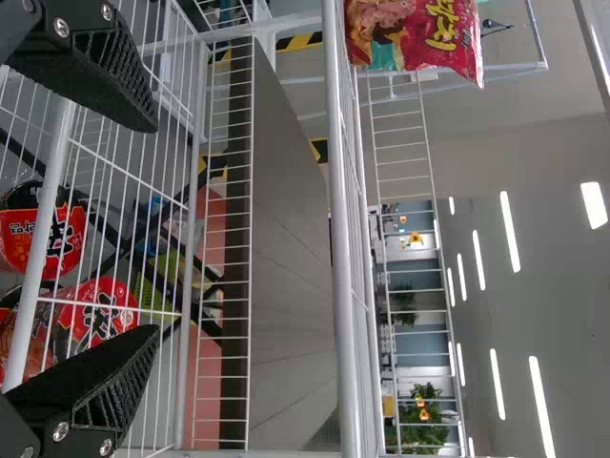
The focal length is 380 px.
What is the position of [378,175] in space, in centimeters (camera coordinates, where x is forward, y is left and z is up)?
(188.0, -34.7, 25.8)

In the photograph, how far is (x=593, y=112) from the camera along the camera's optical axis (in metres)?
1.451

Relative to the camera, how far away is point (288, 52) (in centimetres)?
192.4

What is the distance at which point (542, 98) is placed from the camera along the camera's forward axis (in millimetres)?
1518

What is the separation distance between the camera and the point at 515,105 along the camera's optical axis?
5.043 feet

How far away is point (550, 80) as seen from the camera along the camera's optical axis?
1.534 meters

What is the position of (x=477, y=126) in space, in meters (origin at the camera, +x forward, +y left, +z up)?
(1.546, -0.698, 0.416)

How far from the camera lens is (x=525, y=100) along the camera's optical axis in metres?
1.532

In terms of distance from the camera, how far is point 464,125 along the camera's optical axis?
1.561m

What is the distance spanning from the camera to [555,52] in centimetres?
156.8

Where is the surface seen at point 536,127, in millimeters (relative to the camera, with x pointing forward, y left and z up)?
(1521, -926, 407)

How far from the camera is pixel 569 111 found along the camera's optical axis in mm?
1475
